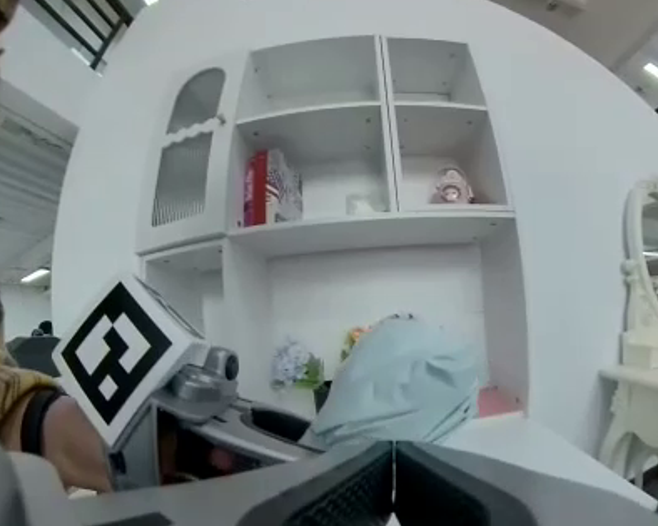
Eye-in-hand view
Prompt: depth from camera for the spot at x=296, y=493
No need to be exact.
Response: 5 centimetres.

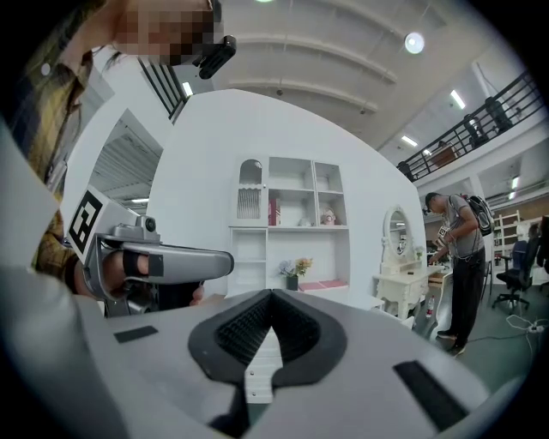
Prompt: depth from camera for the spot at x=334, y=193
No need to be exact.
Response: 107 centimetres.

